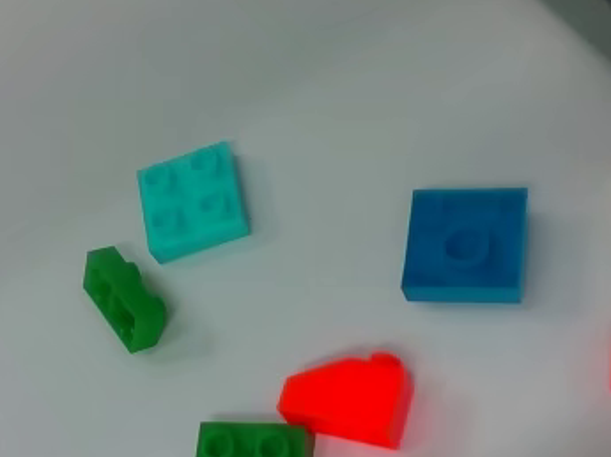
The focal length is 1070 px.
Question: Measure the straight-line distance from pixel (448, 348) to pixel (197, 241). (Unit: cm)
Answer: About 8.6 cm

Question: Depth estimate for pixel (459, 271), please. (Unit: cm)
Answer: About 29.9 cm

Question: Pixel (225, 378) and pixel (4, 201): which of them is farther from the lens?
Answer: Pixel (4, 201)

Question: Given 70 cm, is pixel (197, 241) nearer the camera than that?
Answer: Yep

